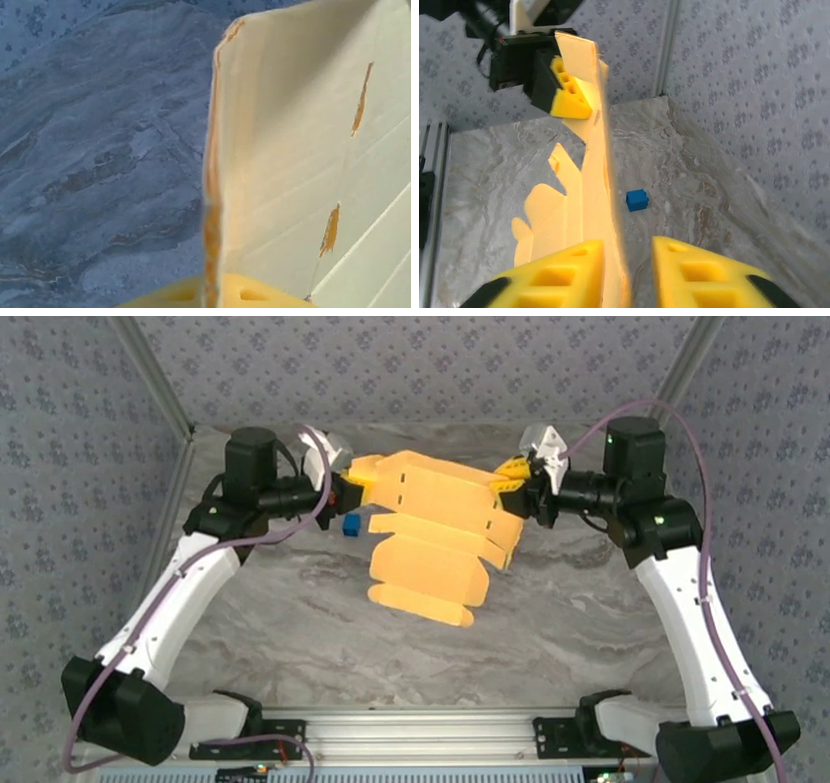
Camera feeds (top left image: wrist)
Input: Work out which of the point at <407, 187> and the card at pixel <344, 183> is closer to the camera. Reply in plain English.
Output: The closer one is the card at pixel <344, 183>.
Input: If you measured straight from the card at pixel <344, 183> to the point at <280, 254> with a ruler, what would you get? Reply in plain English.
Output: 0.040 m or so.
Input: Which would the camera see as farther away: the point at <98, 99> or the point at <328, 290>? Reply in plain English.
Output: The more distant is the point at <98, 99>.
Input: If I'm looking through this camera, how far away is the point at <144, 197>? Reply in plain English.
Output: Roughly 0.494 m from the viewpoint.
Input: What is the distance between the camera and the point at <33, 299>? Reply in plain English.
Output: Its depth is about 0.399 m.
